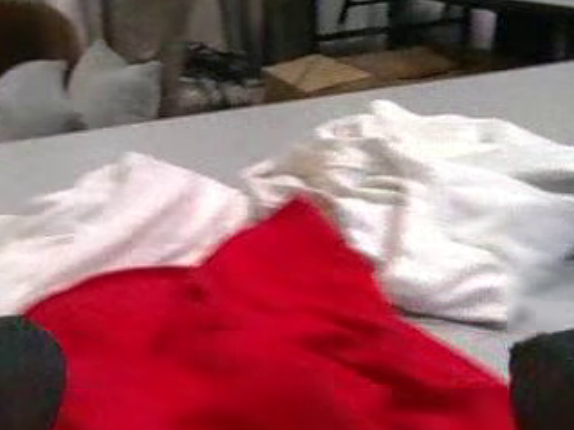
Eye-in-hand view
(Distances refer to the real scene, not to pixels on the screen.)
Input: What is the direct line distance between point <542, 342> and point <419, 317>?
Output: Roughly 27.1cm in a straight line.
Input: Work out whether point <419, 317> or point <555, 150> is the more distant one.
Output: I think point <555, 150>.
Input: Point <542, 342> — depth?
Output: Roughly 9.5cm from the viewpoint.
